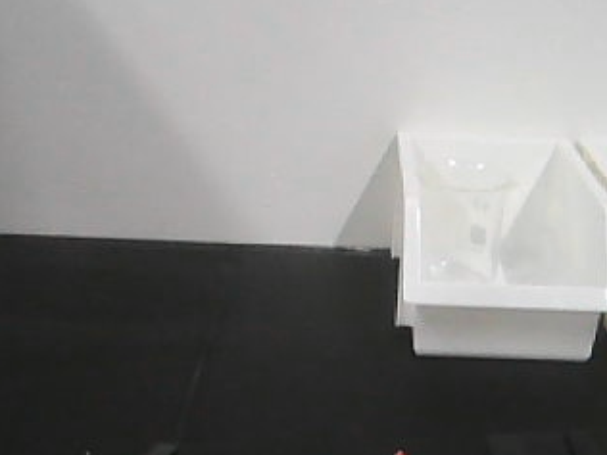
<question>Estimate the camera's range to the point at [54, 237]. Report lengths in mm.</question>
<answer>881 millimeters</answer>
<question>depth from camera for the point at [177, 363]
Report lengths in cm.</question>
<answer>67.3 centimeters</answer>
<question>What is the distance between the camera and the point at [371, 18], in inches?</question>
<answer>31.7 inches</answer>
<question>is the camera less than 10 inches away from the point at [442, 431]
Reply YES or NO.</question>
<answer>NO</answer>
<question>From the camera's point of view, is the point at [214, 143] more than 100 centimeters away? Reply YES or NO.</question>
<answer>NO</answer>
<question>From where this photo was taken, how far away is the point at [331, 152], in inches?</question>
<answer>33.3 inches</answer>
